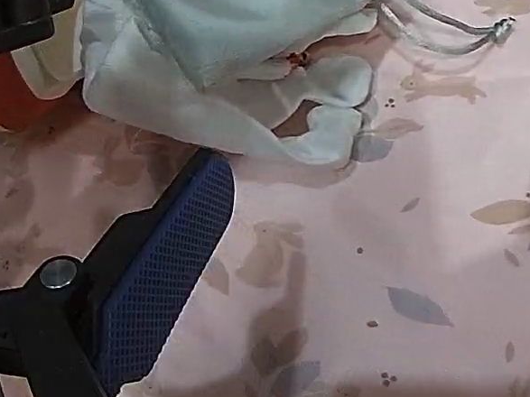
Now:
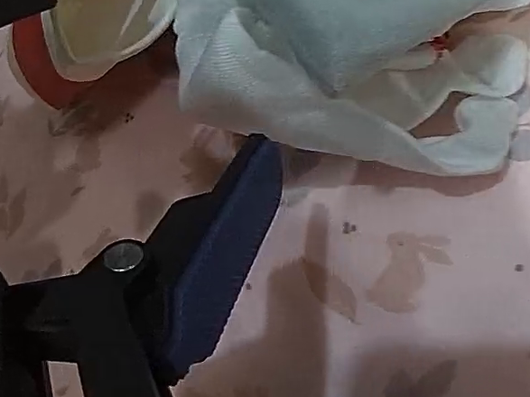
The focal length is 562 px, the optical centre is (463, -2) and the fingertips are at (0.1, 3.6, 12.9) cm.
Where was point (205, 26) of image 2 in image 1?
[107, 36]
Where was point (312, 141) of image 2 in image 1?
[194, 134]
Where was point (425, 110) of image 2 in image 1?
[285, 114]
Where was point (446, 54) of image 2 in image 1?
[300, 69]
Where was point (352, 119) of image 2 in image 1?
[226, 116]
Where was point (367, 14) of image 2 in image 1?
[233, 31]
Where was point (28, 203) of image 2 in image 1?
out of view
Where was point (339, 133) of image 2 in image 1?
[214, 128]
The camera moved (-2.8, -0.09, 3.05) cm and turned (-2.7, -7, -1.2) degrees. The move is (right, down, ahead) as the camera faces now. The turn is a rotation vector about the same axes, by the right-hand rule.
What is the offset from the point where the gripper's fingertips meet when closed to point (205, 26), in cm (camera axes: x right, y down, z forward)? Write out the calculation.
Match in image 1: (107, 36)
Lens distortion: too large to triangulate
Depth ≈ 11.9 cm
Right of the camera ≈ -5.9 cm
Down from the camera ≈ 0.6 cm
From the fingertips = (right, down, depth) - fingertips = (-5.9, 0.6, 11.9) - (0.1, 3.6, 12.9) = (-6.0, -3.0, -1.0) cm
Between the fingers? no
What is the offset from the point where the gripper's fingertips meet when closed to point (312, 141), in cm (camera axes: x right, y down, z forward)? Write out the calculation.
Match in image 1: (194, 134)
Lens distortion: too large to triangulate
Depth ≈ 12.2 cm
Right of the camera ≈ -3.4 cm
Down from the camera ≈ 3.3 cm
From the fingertips = (right, down, depth) - fingertips = (-3.4, 3.3, 12.2) - (0.1, 3.6, 12.9) = (-3.5, -0.3, -0.7) cm
Between the fingers? maybe
